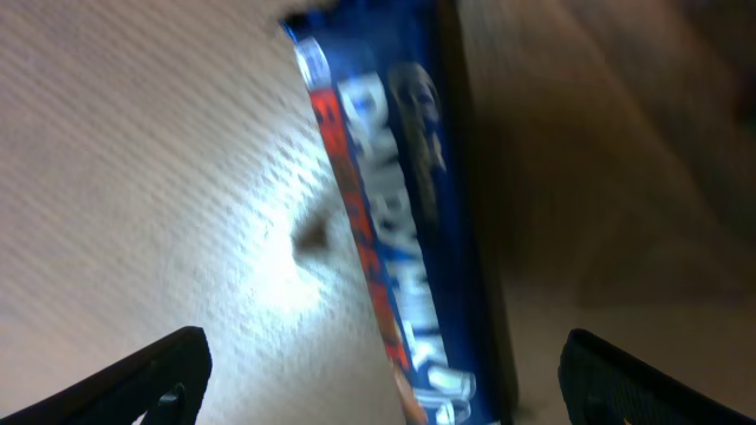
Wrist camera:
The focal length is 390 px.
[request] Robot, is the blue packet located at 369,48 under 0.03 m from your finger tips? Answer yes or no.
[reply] no
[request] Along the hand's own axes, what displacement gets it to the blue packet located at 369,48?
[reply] left: 0.002 m, up: 0.068 m, forward: 0.015 m
